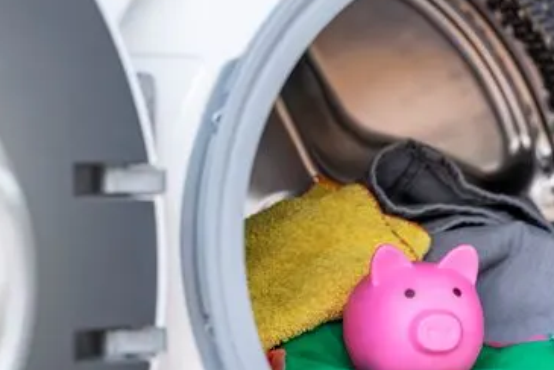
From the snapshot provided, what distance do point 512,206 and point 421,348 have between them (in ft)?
1.16

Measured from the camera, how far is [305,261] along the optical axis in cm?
127

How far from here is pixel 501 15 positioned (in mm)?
1588

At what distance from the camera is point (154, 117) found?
90 centimetres

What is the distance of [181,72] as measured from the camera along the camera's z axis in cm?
91

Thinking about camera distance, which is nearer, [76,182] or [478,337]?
[76,182]

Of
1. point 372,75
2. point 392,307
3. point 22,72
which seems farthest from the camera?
point 372,75

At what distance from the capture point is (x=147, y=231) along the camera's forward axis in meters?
0.84

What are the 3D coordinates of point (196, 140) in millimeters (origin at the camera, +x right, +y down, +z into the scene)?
(-51, -29, 905)

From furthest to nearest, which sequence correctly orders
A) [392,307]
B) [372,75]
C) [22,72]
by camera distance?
[372,75]
[392,307]
[22,72]

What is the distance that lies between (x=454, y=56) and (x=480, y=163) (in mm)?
125

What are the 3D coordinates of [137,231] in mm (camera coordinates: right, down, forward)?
(-82, 27, 834)

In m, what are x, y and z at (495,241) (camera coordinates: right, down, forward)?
(0.21, 0.05, 1.34)

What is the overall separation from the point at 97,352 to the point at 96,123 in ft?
0.44

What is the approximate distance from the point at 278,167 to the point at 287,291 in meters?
0.36

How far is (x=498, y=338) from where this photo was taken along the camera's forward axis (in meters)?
1.32

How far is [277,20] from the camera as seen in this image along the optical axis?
91 cm

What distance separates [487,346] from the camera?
129 centimetres

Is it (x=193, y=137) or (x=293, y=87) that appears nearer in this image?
(x=193, y=137)

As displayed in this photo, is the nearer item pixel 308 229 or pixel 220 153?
pixel 220 153

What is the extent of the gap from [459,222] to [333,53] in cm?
29

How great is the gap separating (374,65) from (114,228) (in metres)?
0.80

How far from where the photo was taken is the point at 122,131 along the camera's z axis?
2.73 ft
